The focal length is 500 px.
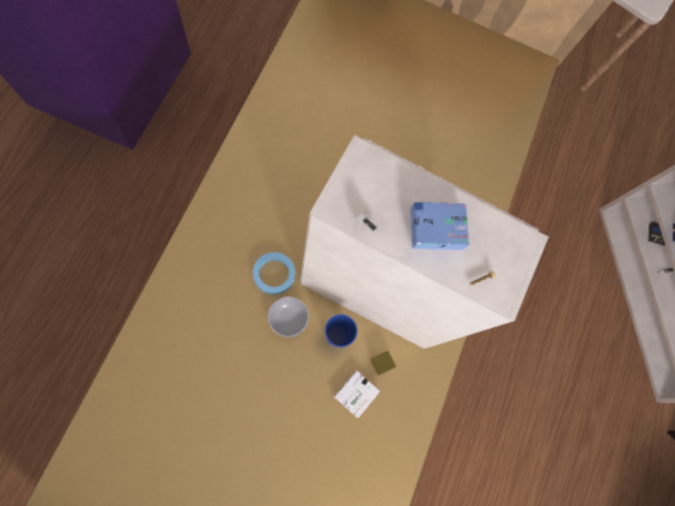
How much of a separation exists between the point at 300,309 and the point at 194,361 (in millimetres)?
285

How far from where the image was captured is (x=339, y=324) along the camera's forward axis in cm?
124.1

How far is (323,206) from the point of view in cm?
79.7

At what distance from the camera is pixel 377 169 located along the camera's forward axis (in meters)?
0.825

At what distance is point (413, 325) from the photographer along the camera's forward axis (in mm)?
1108

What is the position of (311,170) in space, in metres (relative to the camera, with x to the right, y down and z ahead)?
(-0.070, -0.226, 1.369)

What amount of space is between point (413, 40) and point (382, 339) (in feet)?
2.993

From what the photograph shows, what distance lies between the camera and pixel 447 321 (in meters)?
0.948

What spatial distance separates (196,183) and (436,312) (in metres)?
1.334

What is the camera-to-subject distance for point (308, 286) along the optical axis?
4.155ft

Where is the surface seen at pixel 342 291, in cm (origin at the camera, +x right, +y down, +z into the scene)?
(1.3, 8.8, 113.5)

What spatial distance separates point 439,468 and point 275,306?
0.992 metres

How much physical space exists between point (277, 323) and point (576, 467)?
1.357 metres

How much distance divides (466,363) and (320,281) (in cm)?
97.5

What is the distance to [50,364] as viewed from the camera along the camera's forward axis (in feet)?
5.708

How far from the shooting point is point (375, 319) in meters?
1.241

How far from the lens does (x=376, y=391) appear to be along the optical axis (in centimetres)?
119.7

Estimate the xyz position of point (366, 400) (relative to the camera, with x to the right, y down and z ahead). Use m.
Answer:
(0.071, 0.356, 1.189)
